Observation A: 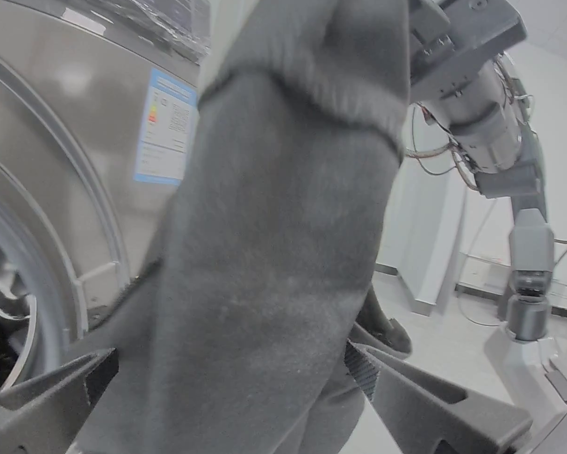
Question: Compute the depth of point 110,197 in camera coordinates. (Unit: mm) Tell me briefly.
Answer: 169 mm, roughly.

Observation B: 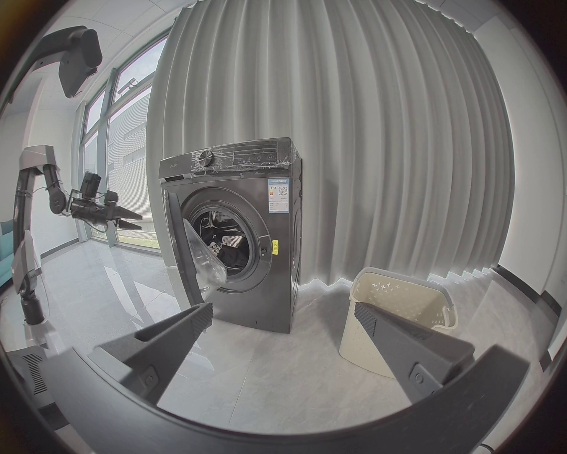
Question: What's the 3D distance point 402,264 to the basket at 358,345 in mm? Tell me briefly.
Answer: roughly 751 mm

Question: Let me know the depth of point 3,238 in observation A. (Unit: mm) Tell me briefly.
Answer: I'd estimate 92 mm.

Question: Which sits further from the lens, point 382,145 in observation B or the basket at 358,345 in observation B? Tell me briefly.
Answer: Point 382,145 in observation B is the farther one.

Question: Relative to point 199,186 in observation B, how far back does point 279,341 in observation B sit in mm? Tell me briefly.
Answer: 104 mm farther.

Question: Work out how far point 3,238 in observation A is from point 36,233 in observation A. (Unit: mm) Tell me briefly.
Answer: 26 mm

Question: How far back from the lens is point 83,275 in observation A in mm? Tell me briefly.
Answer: Roughly 161 mm.

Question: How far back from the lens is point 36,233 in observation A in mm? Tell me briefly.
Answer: Close to 118 mm.

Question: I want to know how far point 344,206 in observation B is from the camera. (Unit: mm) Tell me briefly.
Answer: Its depth is about 882 mm.

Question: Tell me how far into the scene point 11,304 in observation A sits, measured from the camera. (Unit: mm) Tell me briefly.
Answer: The depth is 255 mm.

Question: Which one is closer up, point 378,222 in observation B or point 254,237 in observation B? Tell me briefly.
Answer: The nearer one is point 254,237 in observation B.

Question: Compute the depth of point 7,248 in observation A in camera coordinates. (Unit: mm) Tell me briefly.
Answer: 96 mm or so.

